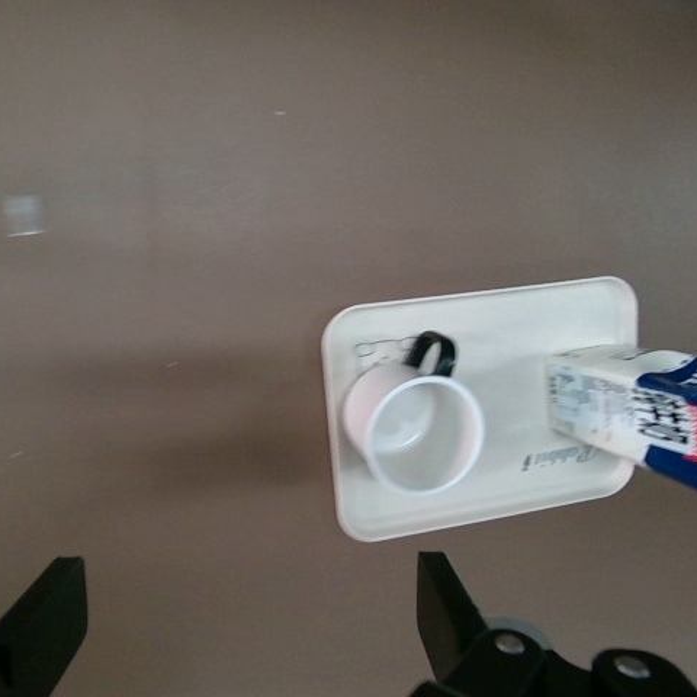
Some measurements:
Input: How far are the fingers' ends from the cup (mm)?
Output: About 376 millimetres from the cup.
